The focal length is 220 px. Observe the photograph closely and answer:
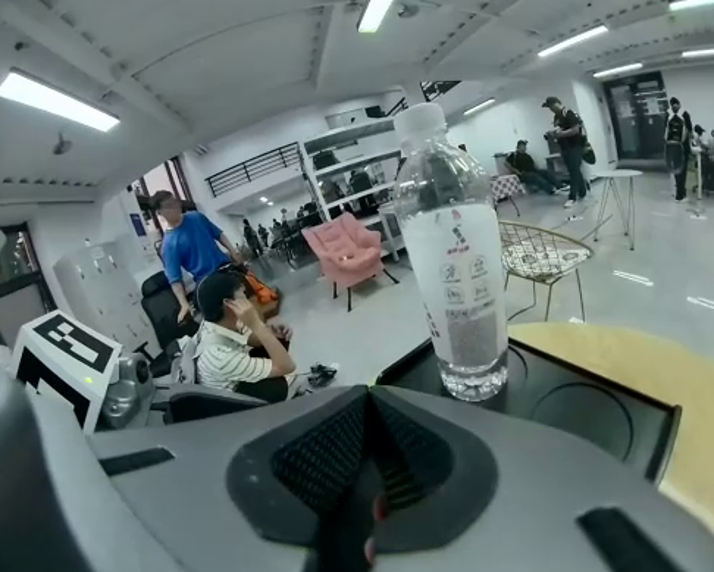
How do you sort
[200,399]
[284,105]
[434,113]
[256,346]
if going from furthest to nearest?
[284,105] > [256,346] > [200,399] > [434,113]

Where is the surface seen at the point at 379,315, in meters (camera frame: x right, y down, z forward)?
(0.206, 0.267, 1.995)

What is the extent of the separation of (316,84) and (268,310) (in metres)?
3.272

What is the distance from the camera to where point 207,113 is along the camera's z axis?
2394 mm

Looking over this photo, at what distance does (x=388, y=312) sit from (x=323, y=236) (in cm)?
121.6

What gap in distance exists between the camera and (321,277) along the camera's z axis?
362.8 cm

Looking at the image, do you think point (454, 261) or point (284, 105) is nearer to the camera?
point (454, 261)

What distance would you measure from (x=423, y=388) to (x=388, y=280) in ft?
7.865

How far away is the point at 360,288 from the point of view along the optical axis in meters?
2.657

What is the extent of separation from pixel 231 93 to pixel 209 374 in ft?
11.201

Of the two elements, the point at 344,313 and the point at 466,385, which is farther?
the point at 344,313

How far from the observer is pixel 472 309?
0.424ft

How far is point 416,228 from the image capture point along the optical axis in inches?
4.95

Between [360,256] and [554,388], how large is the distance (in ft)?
7.114

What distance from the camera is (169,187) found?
18.054 ft

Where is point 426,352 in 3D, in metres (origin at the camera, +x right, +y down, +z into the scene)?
(0.082, 0.079, 0.250)

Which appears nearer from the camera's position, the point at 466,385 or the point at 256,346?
the point at 466,385

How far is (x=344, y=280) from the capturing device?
2.238 metres

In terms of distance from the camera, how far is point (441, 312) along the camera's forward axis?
0.142 metres

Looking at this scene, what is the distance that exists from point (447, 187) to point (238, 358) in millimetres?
1044

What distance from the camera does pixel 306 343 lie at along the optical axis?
202.5 cm

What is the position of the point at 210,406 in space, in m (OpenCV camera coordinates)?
(-0.132, 0.109, 0.168)

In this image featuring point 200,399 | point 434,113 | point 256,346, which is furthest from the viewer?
point 256,346
